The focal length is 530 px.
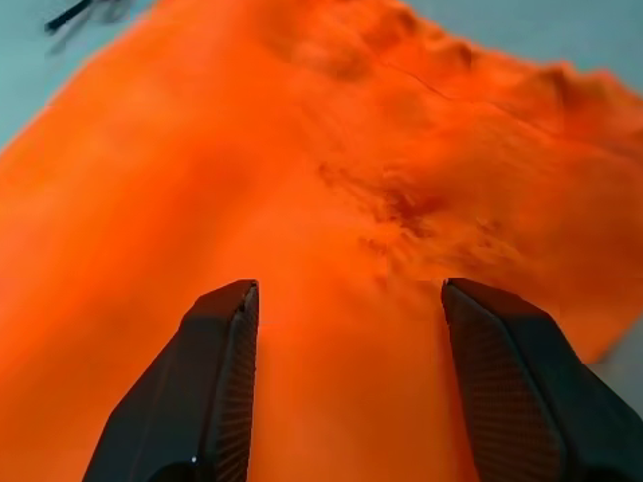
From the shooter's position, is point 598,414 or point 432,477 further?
point 432,477

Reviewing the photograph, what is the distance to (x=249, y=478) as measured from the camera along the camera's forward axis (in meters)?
0.09

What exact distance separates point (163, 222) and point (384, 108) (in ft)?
0.20

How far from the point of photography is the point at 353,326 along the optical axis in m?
0.11

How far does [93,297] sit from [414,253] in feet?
0.22

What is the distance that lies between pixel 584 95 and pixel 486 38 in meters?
0.03

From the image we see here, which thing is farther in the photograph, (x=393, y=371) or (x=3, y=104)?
(x=3, y=104)

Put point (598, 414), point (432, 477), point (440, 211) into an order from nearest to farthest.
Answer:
point (598, 414) < point (432, 477) < point (440, 211)

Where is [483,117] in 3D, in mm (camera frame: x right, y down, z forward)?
(37, -28, 123)

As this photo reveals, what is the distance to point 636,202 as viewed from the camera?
107 millimetres

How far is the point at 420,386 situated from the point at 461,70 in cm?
7.9

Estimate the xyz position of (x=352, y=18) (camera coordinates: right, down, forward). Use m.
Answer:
(0.008, -0.061, 0.146)

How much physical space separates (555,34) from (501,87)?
2.0 cm

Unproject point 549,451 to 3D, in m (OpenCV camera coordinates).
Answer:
(0.027, 0.025, 0.062)

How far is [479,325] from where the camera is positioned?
0.09 m

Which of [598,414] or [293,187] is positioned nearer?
[598,414]

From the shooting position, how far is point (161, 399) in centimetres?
6.5

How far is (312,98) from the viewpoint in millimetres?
136

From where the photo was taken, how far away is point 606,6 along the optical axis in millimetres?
135

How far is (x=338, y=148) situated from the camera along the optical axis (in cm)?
12.9

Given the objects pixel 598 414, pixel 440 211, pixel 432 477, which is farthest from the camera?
pixel 440 211

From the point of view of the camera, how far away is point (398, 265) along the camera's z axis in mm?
111
